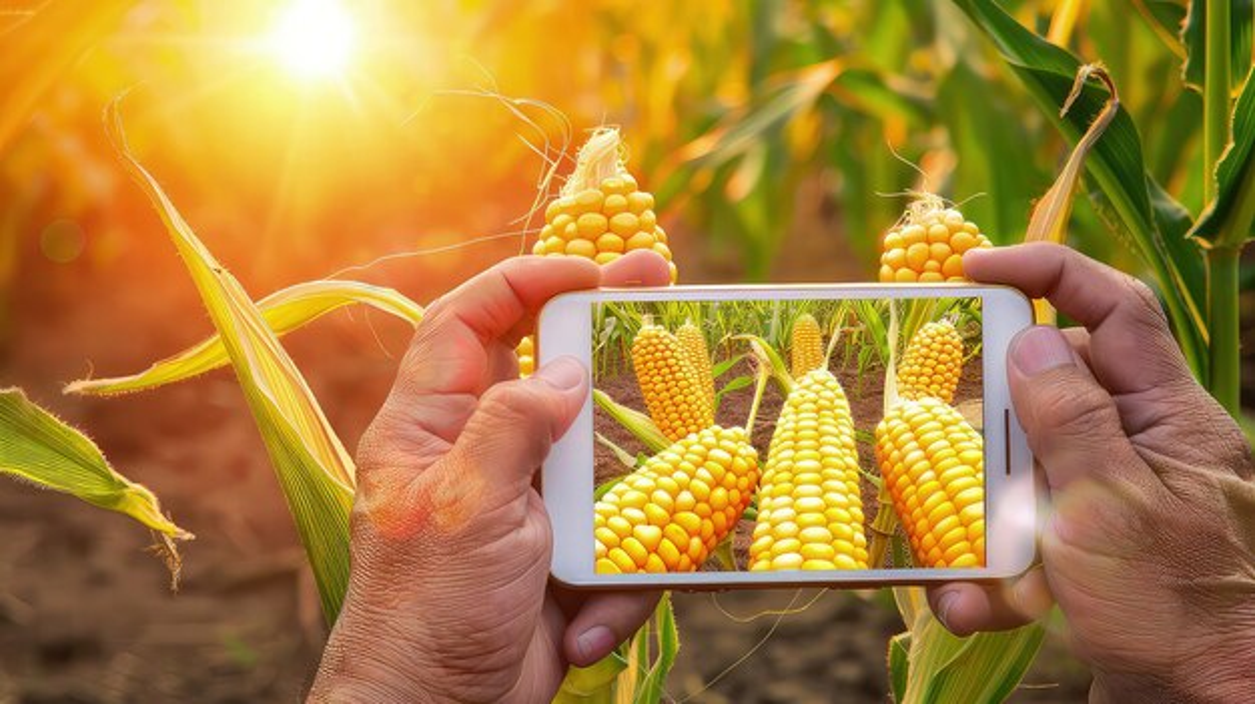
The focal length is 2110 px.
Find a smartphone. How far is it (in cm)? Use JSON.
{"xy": [790, 438], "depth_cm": 65.2}
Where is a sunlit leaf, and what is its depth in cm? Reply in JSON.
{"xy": [269, 398], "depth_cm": 67.6}
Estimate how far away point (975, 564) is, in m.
0.646
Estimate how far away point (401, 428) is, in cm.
62.7
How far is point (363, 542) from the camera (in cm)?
62.4
